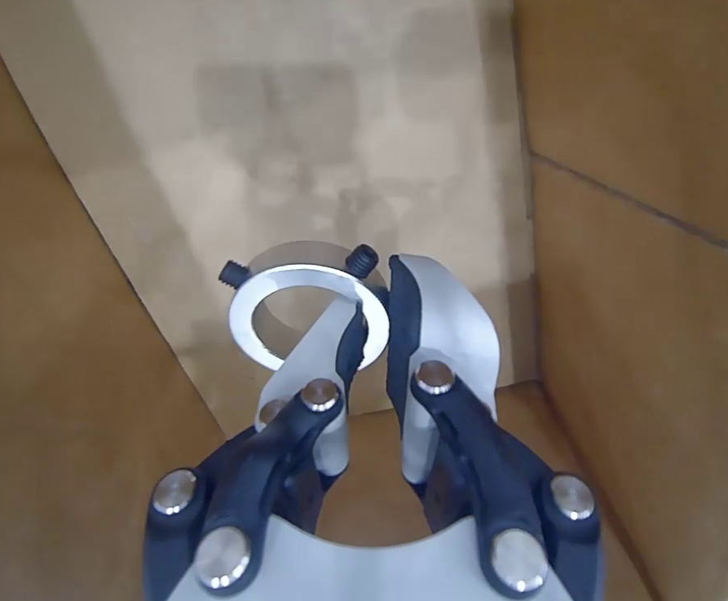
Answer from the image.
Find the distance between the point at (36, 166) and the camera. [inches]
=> 6.7 in
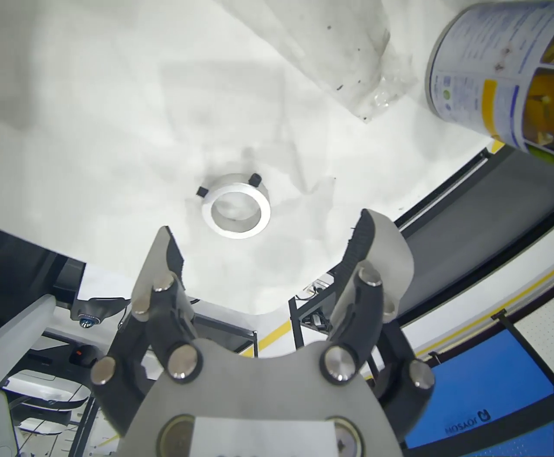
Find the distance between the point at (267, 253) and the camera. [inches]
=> 7.6 in
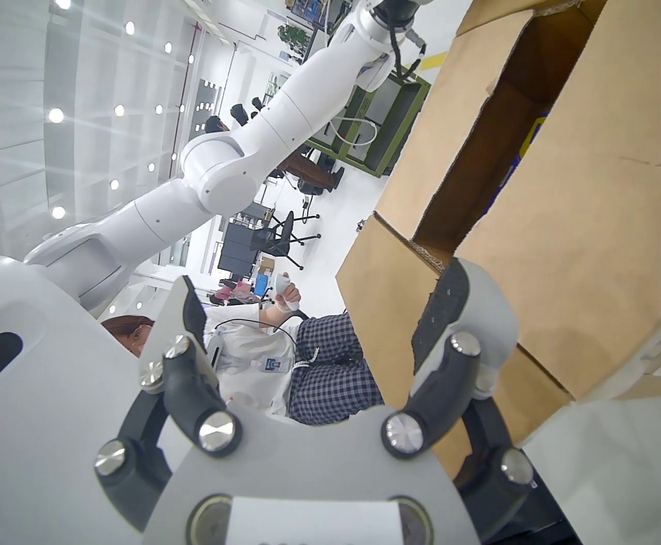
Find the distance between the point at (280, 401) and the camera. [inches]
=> 33.8 in
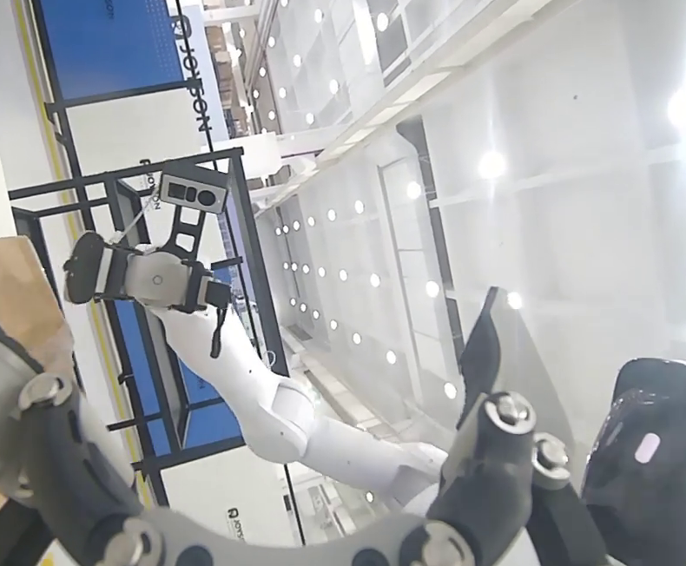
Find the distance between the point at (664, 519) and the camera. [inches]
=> 19.3 in
